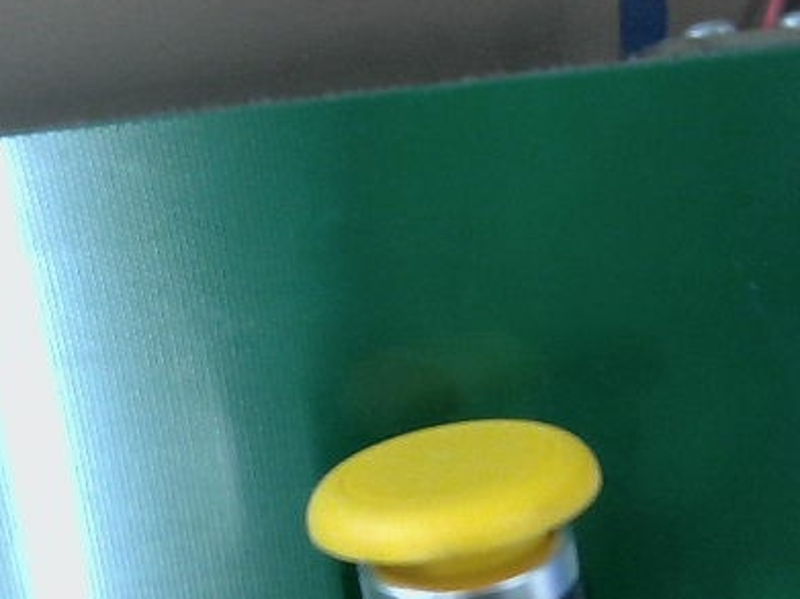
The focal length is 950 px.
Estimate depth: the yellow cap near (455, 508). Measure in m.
roughly 0.124 m
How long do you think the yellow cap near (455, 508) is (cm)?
roughly 4.0 cm
